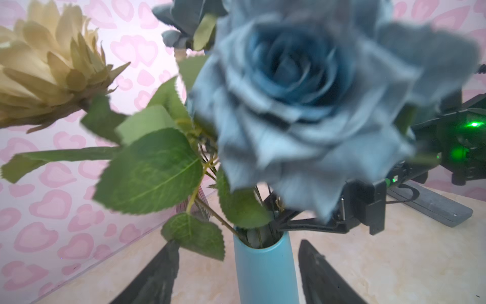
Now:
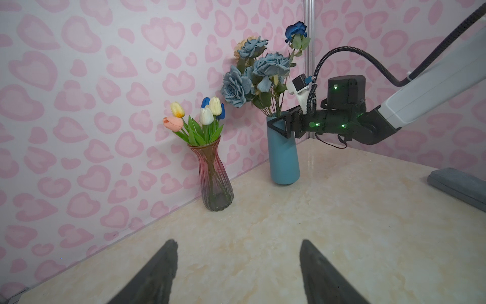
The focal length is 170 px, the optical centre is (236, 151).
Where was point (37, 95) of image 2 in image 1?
out of view
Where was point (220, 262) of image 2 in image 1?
[196, 287]
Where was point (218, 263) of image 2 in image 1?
[194, 288]
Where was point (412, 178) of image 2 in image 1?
hidden
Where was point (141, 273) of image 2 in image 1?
on the gripper
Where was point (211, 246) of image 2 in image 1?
[187, 270]
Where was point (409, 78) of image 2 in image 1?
moved
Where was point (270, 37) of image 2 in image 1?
hidden
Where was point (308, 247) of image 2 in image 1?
on the gripper
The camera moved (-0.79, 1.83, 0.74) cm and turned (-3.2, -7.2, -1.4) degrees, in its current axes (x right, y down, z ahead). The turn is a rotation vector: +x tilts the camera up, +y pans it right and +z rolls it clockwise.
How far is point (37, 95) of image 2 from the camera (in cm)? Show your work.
Same point in image 1: out of view, so can't triangulate
Estimated depth ≈ 38.5 cm
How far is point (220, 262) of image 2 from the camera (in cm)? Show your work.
Same point in image 1: (196, 287)
Lens distortion: small, but non-square pixels can throw off triangulation
Estimated depth ≈ 39.5 cm
